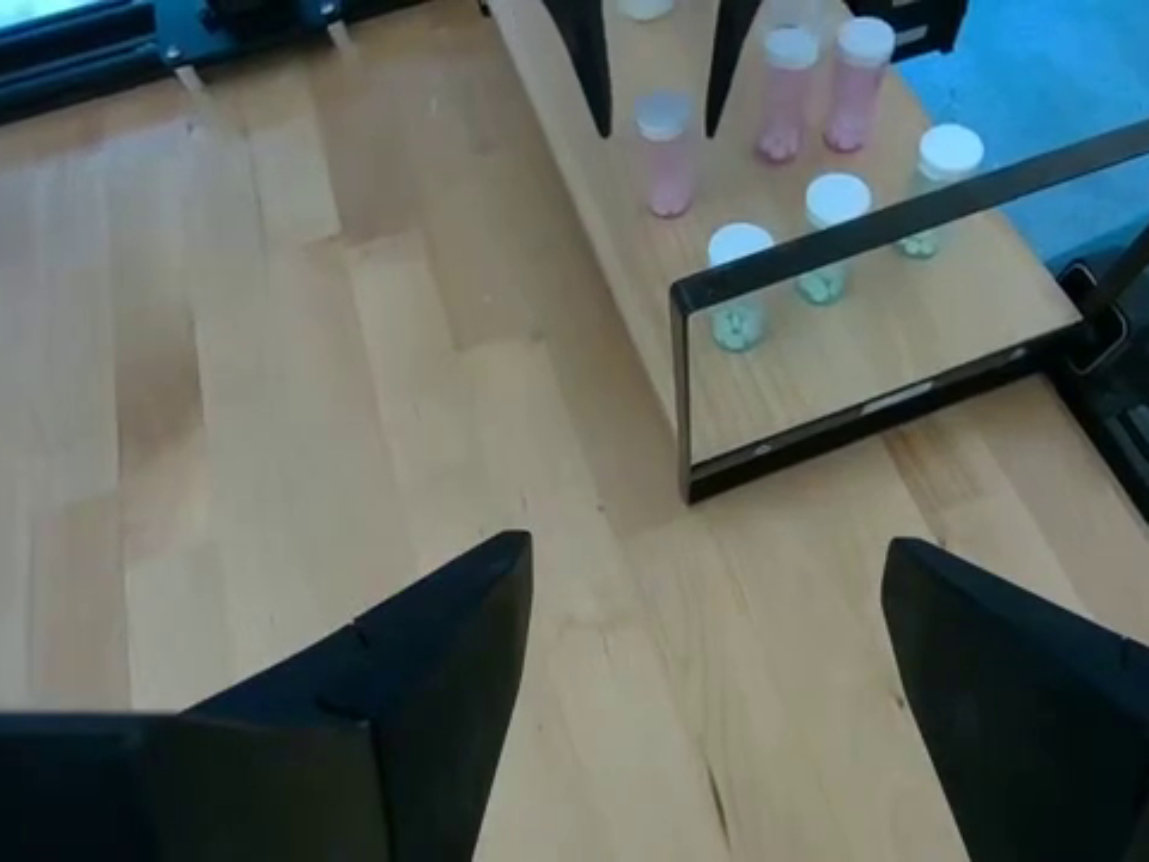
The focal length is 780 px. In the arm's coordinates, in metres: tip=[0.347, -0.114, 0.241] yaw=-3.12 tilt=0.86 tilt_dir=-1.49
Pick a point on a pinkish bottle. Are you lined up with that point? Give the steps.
Pinkish bottle: pixel (865, 68)
Where the gripper would land if it went straight down: (707, 771)
Offset right in the picture ≈ 0.086 m
Offset up in the picture ≈ 0.294 m
Picture right, in the arm's axes = (cos(yaw), sin(yaw)) = (cos(-3.12), sin(-3.12)) = (-1.000, -0.022)
Picture up, in the arm's axes = (-sin(yaw), cos(yaw)) = (0.022, -1.000)
Move = offset right × picture right + offset up × picture up = 0.086 × (-1.000, -0.022) + 0.294 × (0.022, -1.000) = (-0.080, -0.296) m
New position = tip + move = (0.347, -0.114) + (-0.080, -0.296) = (0.267, -0.410) m
Length of the move = √((-0.080)² + (-0.296)²) = 0.307 m
Lined up (within 0.02 m)? 0.307 ≥ 0.02, so no
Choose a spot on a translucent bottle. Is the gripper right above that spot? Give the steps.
Translucent bottle: pixel (951, 152)
Where the gripper would land if it went straight down: (707, 771)
Offset right in the picture ≈ 0.112 m
Offset up in the picture ≈ 0.228 m
Picture right, in the arm's axes = (cos(yaw), sin(yaw)) = (cos(-3.12), sin(-3.12)) = (-1.000, -0.022)
Picture up, in the arm's axes = (-sin(yaw), cos(yaw)) = (0.022, -1.000)
Move = offset right × picture right + offset up × picture up = 0.112 × (-1.000, -0.022) + 0.228 × (0.022, -1.000) = (-0.107, -0.230) m
New position = tip + move = (0.347, -0.114) + (-0.107, -0.230) = (0.240, -0.344) m
Length of the move = √((-0.107)² + (-0.230)²) = 0.254 m
Lined up (within 0.02 m)? 0.254 ≥ 0.02, so no
